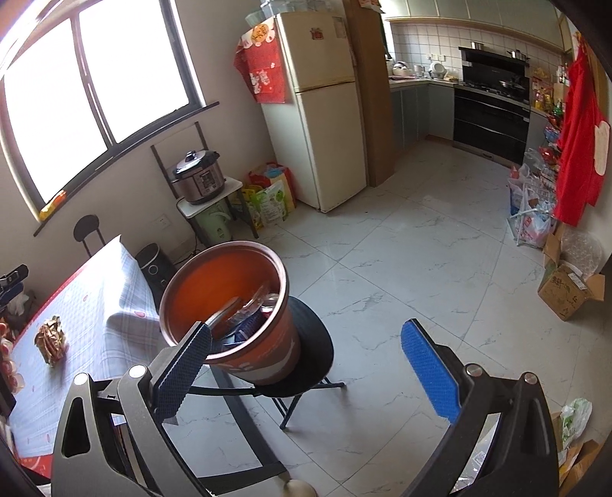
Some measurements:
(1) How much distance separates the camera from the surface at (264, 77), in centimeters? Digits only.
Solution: 113
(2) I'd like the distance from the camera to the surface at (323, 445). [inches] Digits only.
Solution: 27
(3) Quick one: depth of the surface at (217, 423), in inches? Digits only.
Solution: 30
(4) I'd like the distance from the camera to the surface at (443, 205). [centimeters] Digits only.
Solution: 149
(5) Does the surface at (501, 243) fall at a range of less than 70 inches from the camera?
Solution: yes
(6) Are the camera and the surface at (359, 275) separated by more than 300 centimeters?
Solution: no
